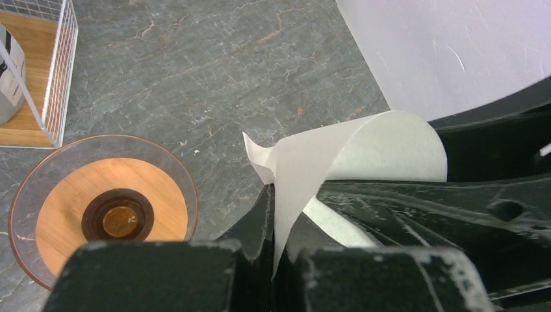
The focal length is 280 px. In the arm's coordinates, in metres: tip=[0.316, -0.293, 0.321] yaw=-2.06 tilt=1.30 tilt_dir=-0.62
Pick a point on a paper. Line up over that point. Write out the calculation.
Paper: at (363, 146)
Where the gripper would land: (185, 242)
Gap right in the picture ≈ 0.024 m
Gap up in the picture ≈ 0.014 m
Picture right, in the arm's axes = (cos(yaw), sin(yaw)) = (cos(-2.06), sin(-2.06)) = (-0.470, -0.883)
Picture up, in the arm's axes = (-sin(yaw), cos(yaw)) = (0.883, -0.470)
Move = gap right × picture right + gap up × picture up = 0.024 × (-0.470, -0.883) + 0.014 × (0.883, -0.470) = (0.001, -0.028) m
New position = tip + move = (0.316, -0.293) + (0.001, -0.028) = (0.317, -0.321) m
Length of the move = √(0.001² + (-0.028)²) = 0.028 m
Lined up already (within 0.02 m)? 0.028 ≥ 0.02, so no
